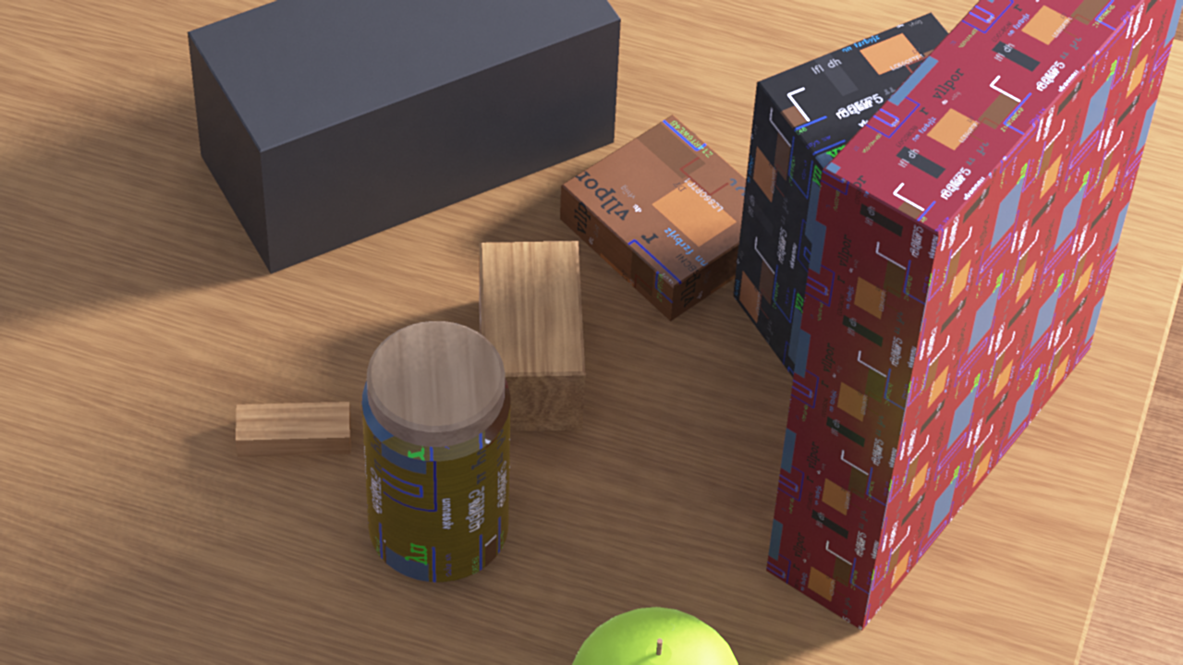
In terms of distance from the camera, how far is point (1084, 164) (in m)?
1.287

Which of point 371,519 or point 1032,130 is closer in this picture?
point 1032,130

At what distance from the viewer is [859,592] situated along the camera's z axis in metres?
1.361

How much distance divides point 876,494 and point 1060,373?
0.195 metres

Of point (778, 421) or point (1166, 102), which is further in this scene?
point (1166, 102)

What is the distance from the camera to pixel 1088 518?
4.673ft

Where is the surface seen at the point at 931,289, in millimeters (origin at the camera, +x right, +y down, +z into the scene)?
(134, -17, 1183)

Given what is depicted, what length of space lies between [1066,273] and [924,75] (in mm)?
194

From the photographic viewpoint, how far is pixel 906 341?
121.2 centimetres

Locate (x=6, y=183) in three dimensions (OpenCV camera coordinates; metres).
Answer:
(-0.297, -0.076, 1.529)

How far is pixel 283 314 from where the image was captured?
1.483 metres

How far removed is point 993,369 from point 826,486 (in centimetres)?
9.3

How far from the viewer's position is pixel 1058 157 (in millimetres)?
1244

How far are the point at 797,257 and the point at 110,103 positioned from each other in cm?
38.9

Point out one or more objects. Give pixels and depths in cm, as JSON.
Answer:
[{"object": "box", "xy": [957, 279], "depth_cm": 120.8}, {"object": "block", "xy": [536, 330], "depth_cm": 142.3}]

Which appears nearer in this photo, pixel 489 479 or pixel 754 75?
pixel 489 479

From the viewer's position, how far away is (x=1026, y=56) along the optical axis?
1210mm

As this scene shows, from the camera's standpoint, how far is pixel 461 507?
1340 millimetres
